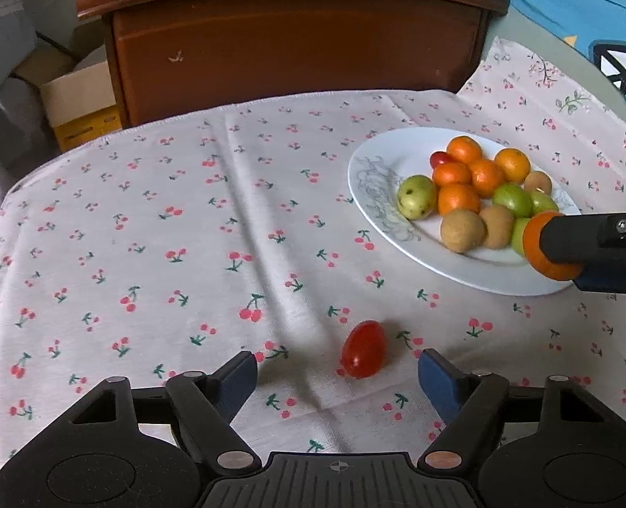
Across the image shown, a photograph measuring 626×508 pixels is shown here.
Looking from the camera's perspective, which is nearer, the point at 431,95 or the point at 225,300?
the point at 225,300

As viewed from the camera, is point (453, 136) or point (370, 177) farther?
point (453, 136)

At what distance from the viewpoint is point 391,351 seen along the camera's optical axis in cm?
17.3

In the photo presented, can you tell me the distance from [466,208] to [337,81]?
0.809 feet

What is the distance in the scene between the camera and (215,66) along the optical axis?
32.3 cm

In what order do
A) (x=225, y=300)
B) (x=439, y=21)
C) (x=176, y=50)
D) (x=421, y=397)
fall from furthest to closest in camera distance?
(x=439, y=21), (x=176, y=50), (x=225, y=300), (x=421, y=397)

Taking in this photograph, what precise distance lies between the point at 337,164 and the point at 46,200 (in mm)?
268

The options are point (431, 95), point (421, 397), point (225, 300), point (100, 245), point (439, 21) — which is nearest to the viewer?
point (421, 397)

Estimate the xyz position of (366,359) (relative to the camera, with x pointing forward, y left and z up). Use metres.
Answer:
(0.156, -0.024, -0.048)

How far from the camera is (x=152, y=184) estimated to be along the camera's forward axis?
26.6cm

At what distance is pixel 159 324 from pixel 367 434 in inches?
4.81

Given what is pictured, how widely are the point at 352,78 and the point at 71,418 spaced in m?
0.413

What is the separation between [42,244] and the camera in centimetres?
21.8

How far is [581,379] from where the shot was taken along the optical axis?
15.2 centimetres

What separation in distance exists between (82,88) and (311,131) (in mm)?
340

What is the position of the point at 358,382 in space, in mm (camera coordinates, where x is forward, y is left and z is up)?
(161, -21, -62)

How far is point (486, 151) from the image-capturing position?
0.303 meters

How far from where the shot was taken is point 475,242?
205mm

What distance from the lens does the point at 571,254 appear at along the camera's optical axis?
0.106 meters

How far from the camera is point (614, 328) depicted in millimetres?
175

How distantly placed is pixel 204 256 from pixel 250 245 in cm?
3.0

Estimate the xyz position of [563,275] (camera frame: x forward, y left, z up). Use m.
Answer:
(0.122, -0.105, -0.008)

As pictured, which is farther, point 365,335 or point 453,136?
point 453,136
